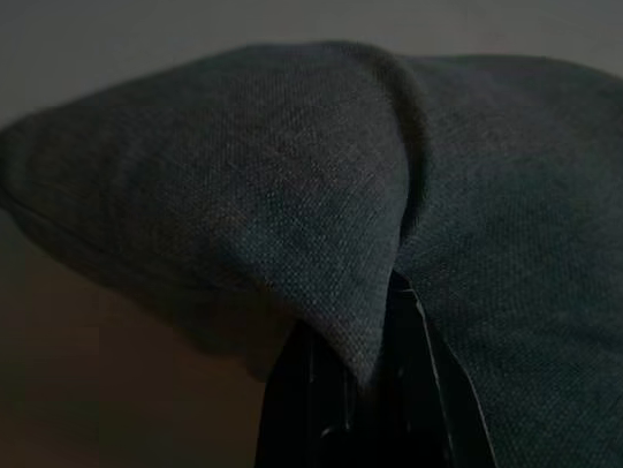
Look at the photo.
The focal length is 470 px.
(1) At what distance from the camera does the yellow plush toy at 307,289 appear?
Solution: I can't tell, because I don't see any yellow plush toy.
